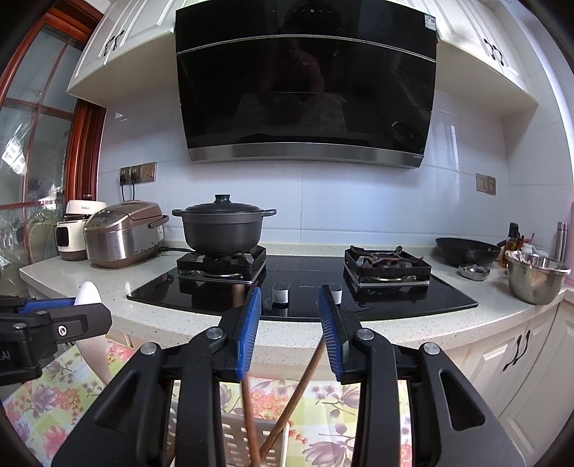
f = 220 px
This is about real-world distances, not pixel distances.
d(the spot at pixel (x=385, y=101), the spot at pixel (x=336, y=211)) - 467 mm
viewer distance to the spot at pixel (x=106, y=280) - 476 mm
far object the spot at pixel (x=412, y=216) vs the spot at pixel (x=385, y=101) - The spot at pixel (x=412, y=216)
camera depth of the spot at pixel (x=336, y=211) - 863 mm
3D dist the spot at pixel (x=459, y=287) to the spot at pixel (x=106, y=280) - 1003 mm
